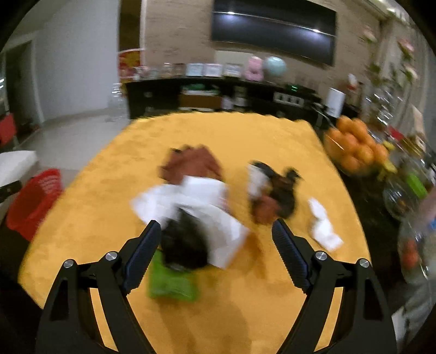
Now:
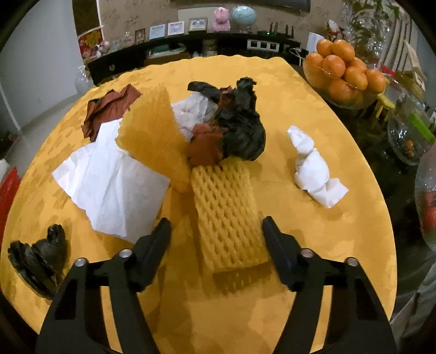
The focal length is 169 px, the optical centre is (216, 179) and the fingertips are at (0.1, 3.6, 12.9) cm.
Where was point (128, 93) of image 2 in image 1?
[204, 154]
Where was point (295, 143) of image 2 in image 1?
[313, 210]
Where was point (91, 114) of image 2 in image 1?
[175, 164]
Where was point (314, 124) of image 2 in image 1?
[328, 193]
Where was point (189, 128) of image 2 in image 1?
[252, 194]
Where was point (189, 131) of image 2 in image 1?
[252, 196]
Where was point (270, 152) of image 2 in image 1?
[297, 214]
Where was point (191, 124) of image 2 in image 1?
[254, 192]
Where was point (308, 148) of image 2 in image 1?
[321, 215]
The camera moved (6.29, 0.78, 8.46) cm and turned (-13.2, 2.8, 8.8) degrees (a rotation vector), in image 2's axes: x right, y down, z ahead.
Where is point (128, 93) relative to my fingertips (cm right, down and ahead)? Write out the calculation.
Same point in image 1: (204, 154)
Lens distortion: too large to triangulate
Depth by eye ≈ 16.2 cm
Right of the camera ≈ -10.6 cm
Down from the camera ≈ -10.2 cm
Offset = (right, down, depth) - fingertips = (-10.6, -10.2, 16.2) - (0.1, 3.6, 12.9) = (-10.7, -13.8, 3.3) cm
If I closed now, would that point be between the fingertips? no
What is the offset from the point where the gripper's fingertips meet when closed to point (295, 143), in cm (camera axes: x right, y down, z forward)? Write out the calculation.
Same point in image 1: (313, 210)
Lens distortion: too large to triangulate
Depth by eye ≈ 14.4 cm
Right of the camera ≈ 7.4 cm
Down from the camera ≈ -3.4 cm
Offset = (right, down, depth) - fingertips = (7.4, -3.4, 14.4) - (0.1, 3.6, 12.9) = (7.3, -7.0, 1.5) cm
If I closed now, would that point be between the fingertips? no
